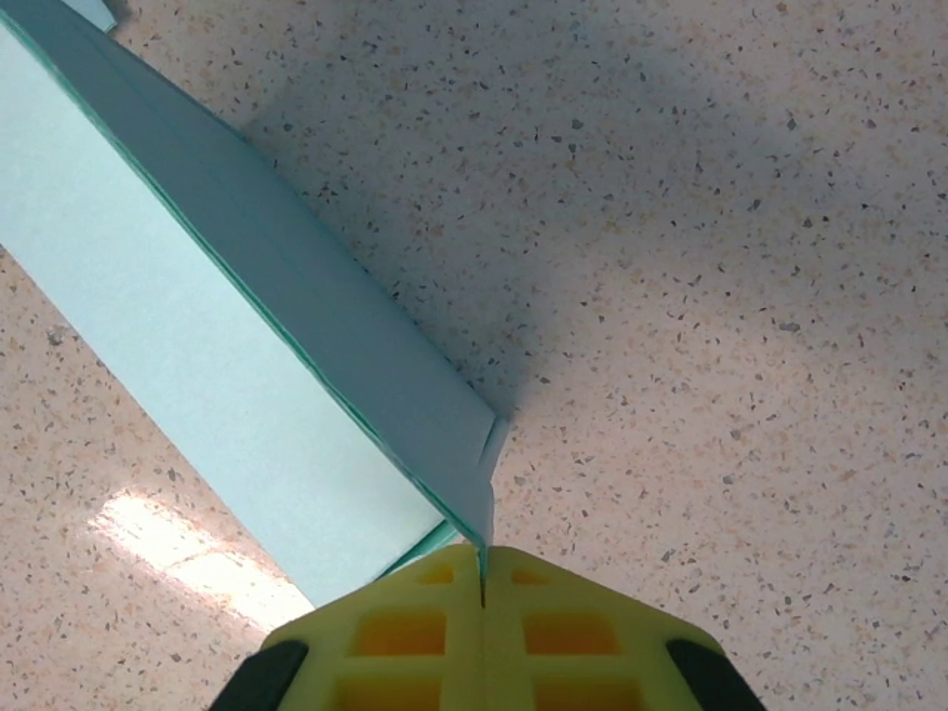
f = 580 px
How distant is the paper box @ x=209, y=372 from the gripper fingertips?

6.7 centimetres

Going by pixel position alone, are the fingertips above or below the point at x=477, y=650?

above

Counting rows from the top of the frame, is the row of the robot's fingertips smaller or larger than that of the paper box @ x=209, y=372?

larger

